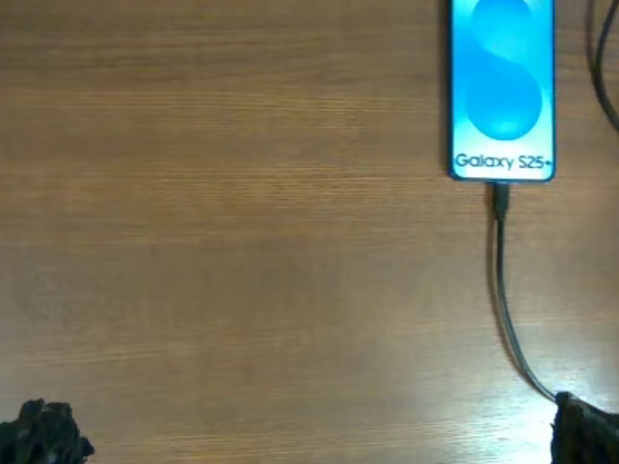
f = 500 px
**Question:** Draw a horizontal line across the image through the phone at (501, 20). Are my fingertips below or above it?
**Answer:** below

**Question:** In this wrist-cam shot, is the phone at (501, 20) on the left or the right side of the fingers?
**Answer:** right

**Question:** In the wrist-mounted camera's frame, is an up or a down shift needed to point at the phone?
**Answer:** up

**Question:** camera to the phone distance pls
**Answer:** 336mm

